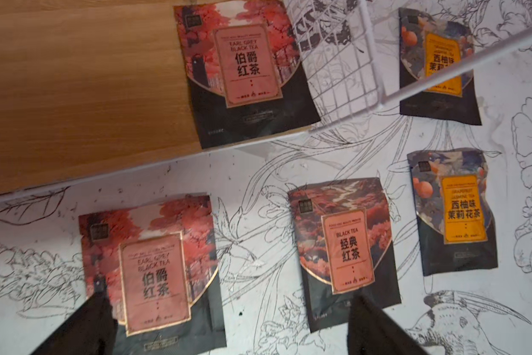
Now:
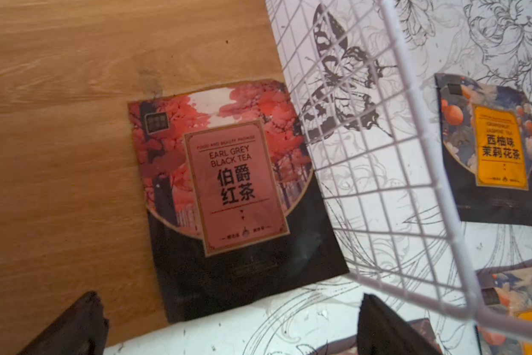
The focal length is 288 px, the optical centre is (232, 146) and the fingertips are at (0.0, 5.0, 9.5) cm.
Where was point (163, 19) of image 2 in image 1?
out of view
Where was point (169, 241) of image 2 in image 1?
[203, 96]
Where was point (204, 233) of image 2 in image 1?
[225, 93]
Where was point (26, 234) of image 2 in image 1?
[111, 86]
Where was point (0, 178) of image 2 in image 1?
[93, 49]
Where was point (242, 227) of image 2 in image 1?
[251, 91]
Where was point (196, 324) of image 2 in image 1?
[218, 161]
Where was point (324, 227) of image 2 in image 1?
[307, 97]
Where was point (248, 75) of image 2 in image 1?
out of view
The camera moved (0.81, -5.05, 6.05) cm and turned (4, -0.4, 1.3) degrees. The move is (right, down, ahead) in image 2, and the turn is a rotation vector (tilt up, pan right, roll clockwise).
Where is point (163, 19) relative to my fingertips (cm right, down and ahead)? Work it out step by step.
Match in image 1: out of view, so can't triangulate
Depth by eye ≈ 13.6 cm
Right of the camera ≈ -3.3 cm
Down from the camera ≈ -5.6 cm
From the fingertips = (right, down, depth) − fingertips = (-3.3, -5.6, 13.6) − (0.0, 5.0, 9.5) = (-3.3, -10.6, 4.1) cm
Between the fingers? no
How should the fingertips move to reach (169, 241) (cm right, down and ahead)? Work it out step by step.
Match in image 1: (203, 96)
Lens distortion: small, but non-square pixels can throw off triangulation
Depth by eye ≈ 11.4 cm
Right of the camera ≈ -2.5 cm
Down from the camera ≈ 3.5 cm
From the fingertips = (right, down, depth) − fingertips = (-2.5, 3.5, 11.4) − (0.0, 5.0, 9.5) = (-2.5, -1.5, 1.9) cm
Between the fingers? no
